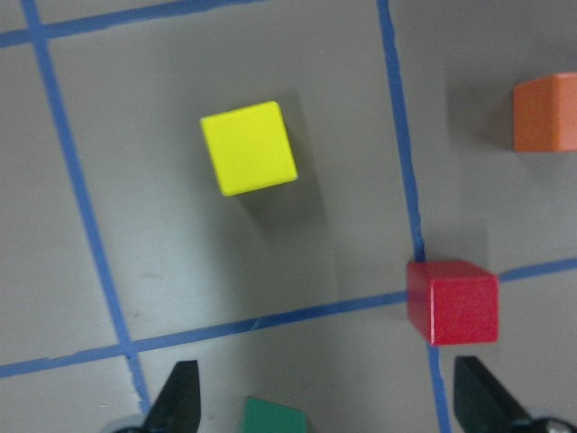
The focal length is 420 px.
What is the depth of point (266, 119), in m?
0.26
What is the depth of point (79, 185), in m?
0.31
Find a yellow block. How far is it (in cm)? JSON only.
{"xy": [247, 140], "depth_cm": 26.0}
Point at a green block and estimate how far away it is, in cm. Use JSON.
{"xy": [265, 417], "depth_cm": 32.2}
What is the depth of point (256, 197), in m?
0.32
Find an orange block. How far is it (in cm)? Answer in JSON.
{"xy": [544, 101], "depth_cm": 27.6}
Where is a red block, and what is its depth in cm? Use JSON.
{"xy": [453, 295], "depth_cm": 28.2}
